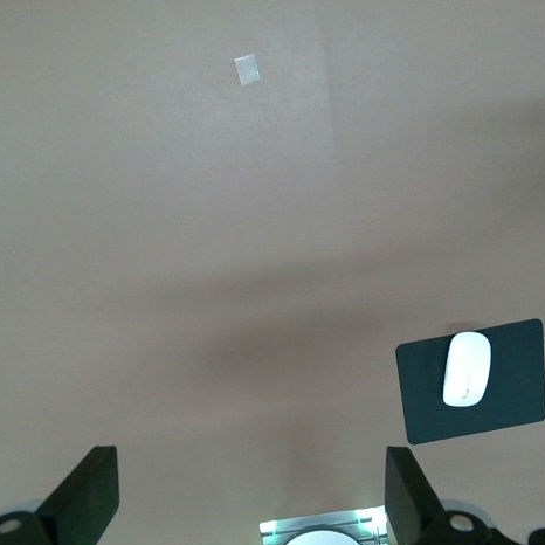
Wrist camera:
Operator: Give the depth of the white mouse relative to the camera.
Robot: The depth is 616 millimetres.
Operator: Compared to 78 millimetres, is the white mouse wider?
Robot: no
